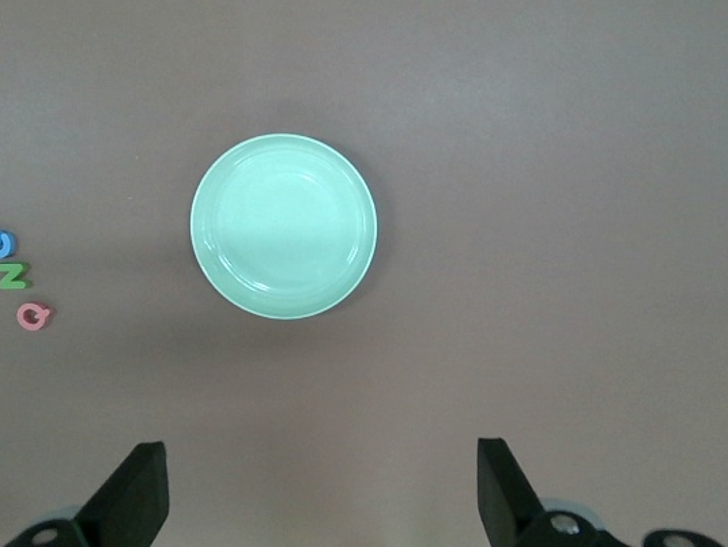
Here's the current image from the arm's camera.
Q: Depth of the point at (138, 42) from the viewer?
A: It's roughly 0.541 m from the lens.
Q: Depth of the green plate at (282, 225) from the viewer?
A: It's roughly 0.577 m from the lens.
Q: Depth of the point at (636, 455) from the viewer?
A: It's roughly 0.636 m from the lens.
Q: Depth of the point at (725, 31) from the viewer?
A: It's roughly 0.539 m from the lens.
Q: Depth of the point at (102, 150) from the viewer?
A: It's roughly 0.564 m from the lens.
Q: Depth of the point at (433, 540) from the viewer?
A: It's roughly 0.660 m from the lens.
